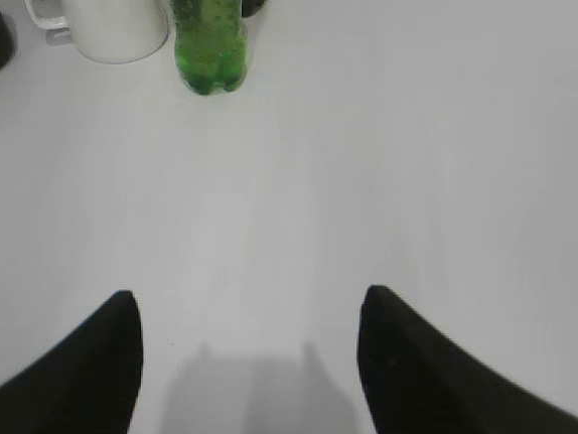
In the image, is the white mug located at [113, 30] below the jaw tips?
No
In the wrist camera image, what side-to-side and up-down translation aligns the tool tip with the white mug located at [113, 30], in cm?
Left 10.8 cm, up 4.8 cm
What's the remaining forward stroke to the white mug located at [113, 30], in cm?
~33.9 cm
